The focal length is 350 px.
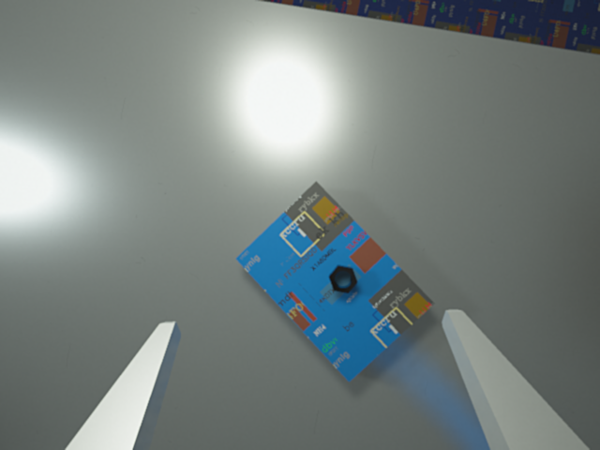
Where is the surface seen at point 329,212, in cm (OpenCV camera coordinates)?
(3.1, -1.3, 36.5)

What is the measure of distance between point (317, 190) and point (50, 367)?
15.07 inches

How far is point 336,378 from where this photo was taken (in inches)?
15.27

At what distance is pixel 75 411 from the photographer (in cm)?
41.3

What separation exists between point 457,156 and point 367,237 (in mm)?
137

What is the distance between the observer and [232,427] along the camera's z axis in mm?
397

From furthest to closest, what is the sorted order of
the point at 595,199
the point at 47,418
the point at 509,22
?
1. the point at 509,22
2. the point at 47,418
3. the point at 595,199

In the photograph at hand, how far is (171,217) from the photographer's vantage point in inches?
16.11

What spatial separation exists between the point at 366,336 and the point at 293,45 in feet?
1.09

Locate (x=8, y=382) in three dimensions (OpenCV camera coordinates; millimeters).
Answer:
(-353, 190, 422)

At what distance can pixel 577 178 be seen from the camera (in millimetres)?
371

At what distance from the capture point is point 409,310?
1.165 feet

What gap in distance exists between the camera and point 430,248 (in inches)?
15.06

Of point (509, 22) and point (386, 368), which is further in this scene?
point (509, 22)

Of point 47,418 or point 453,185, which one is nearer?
point 453,185

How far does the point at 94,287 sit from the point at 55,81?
25.7cm

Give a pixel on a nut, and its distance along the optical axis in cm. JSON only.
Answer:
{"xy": [343, 288], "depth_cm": 34.8}

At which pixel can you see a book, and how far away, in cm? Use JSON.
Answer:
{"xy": [308, 290], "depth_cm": 36.5}

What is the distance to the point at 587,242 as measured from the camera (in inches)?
14.52
